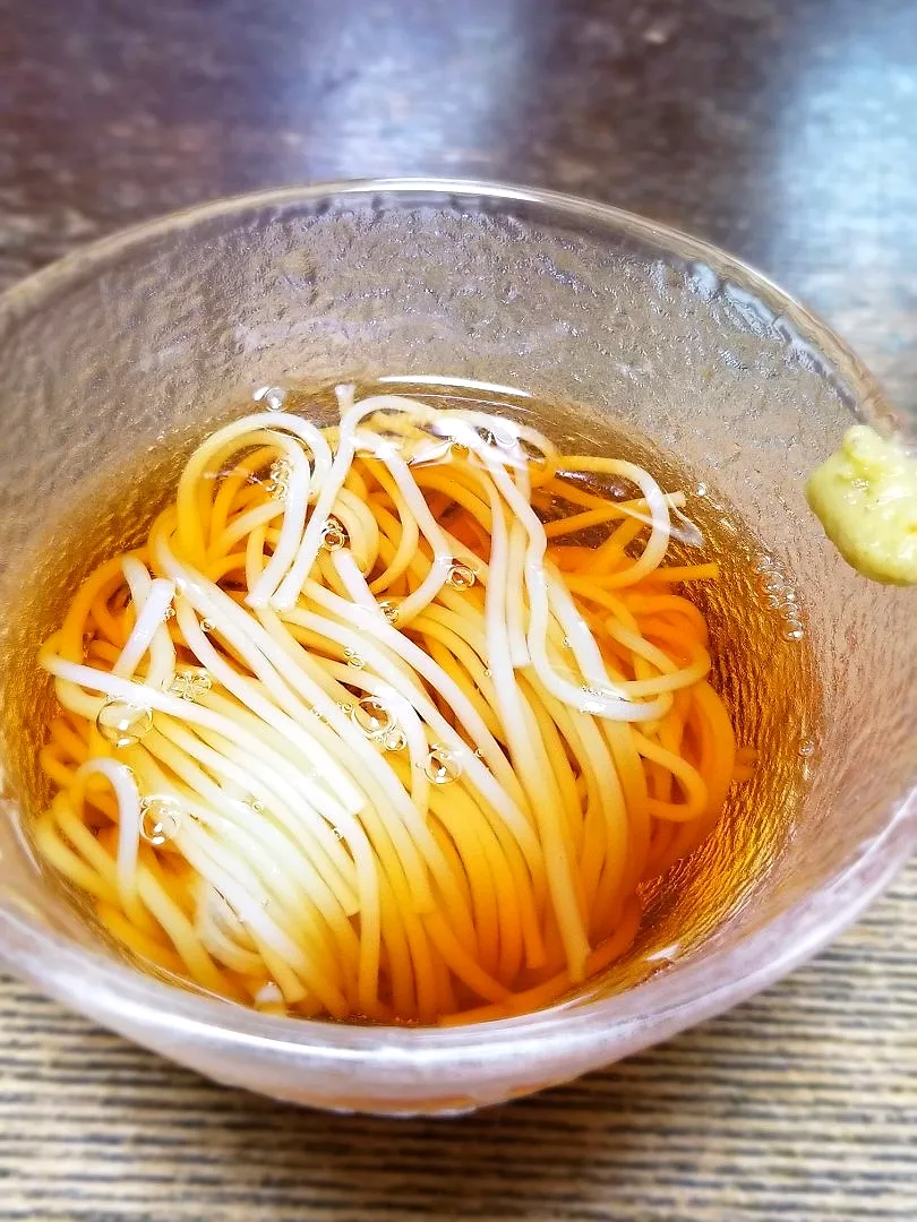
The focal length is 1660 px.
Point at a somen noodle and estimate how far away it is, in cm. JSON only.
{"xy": [386, 715], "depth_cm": 19.2}
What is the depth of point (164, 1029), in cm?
15.1
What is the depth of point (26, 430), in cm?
19.1
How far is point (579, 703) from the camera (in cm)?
19.3
